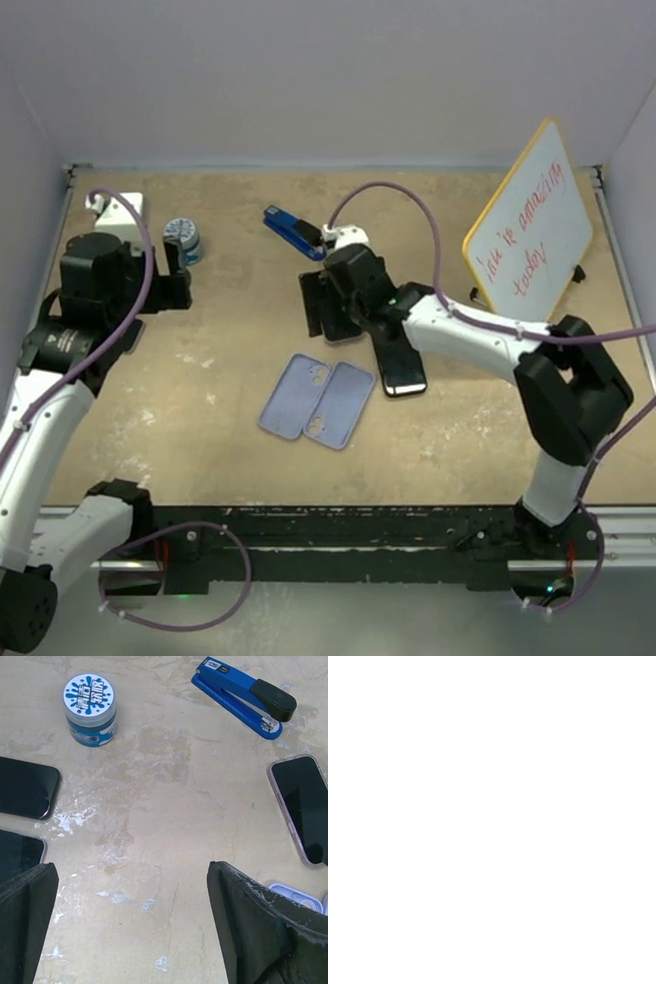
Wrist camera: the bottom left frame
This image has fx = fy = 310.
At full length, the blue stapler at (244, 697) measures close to 0.142 m.
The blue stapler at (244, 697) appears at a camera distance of 0.414 m.
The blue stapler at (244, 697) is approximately 0.055 m in width.
